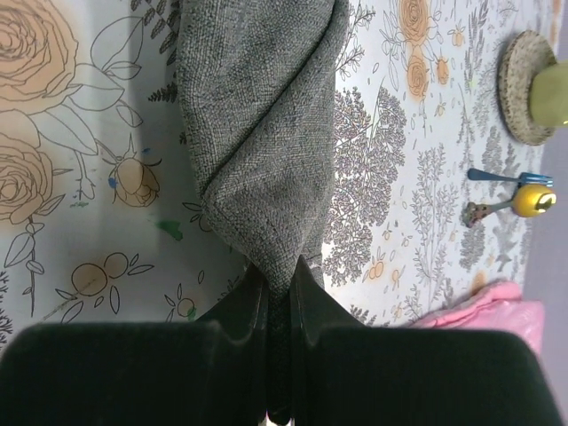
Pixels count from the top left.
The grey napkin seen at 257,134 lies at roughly 12.3 cm from the camera.
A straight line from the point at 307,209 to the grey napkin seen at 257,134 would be 3.2 cm long.
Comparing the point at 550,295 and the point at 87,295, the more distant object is the point at 550,295.
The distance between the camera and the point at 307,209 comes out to 13.0 cm.
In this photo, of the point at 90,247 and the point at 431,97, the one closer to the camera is the point at 90,247.
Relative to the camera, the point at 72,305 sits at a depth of 12.3 cm.
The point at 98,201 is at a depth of 12.5 cm.
